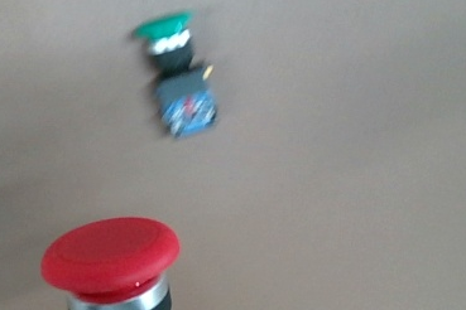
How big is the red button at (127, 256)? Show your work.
Actual size ≈ 4.3 cm
Edge pixels: (44, 277), (179, 244)
Size in the image = sqrt((179 - 44)^2 + (277 - 244)^2) = 139 px
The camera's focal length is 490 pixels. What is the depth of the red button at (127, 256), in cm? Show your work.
Depth = focal length * actual size / size in the image = 490 * 4.3 / 139 = 15.2 cm
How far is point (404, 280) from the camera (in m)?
0.426
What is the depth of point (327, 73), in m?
0.363
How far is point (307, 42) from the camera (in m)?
0.354
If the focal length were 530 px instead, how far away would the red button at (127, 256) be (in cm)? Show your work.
Depth = focal length * actual size / size in the image = 530 * 4.3 / 139 = 16.4 cm
